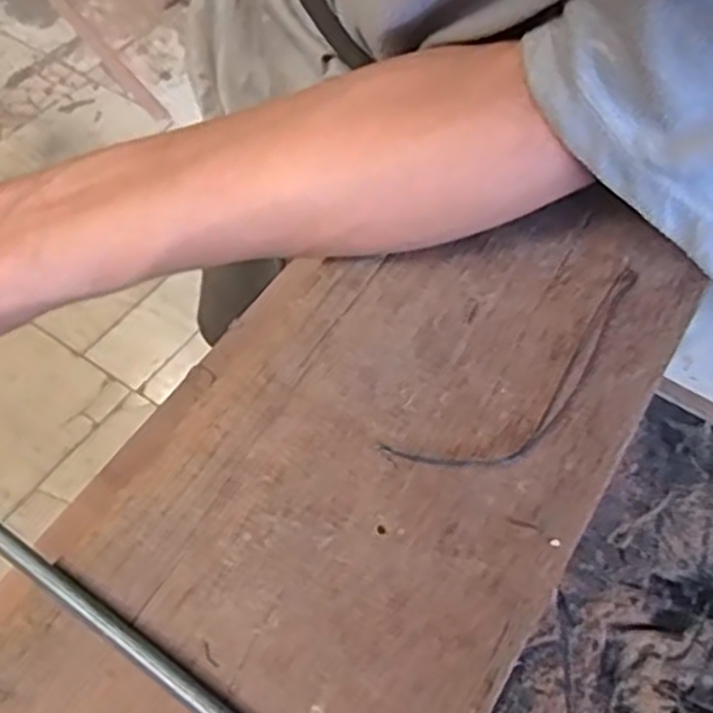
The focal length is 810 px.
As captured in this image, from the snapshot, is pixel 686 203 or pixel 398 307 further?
pixel 398 307

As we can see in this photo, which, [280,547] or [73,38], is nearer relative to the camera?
[280,547]

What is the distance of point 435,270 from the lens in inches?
12.47

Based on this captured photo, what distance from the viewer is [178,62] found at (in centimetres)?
207.3

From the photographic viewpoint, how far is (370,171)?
28.1cm

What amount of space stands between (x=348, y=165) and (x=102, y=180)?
8.8 centimetres

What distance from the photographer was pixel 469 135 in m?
0.275

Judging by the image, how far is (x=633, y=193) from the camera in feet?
0.877

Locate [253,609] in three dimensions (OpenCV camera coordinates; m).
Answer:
(-0.031, 0.076, 0.242)

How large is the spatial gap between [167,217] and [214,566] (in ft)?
0.393

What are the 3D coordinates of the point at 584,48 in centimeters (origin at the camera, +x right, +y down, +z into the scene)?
(7.2, -9.7, 25.5)

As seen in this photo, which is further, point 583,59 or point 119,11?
point 119,11

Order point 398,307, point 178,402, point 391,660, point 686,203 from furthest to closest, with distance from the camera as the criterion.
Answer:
point 178,402 → point 398,307 → point 686,203 → point 391,660

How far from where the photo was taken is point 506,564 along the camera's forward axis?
0.830 ft

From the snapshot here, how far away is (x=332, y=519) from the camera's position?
10.24 inches

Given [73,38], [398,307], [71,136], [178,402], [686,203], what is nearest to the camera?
[686,203]

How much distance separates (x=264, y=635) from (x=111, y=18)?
2.249 metres

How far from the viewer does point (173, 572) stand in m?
0.248

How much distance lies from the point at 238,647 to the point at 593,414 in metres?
0.143

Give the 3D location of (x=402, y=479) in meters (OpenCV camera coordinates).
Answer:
(0.015, 0.041, 0.268)

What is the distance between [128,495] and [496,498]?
4.74 inches

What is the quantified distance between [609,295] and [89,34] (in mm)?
2132

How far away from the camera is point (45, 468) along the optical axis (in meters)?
1.419
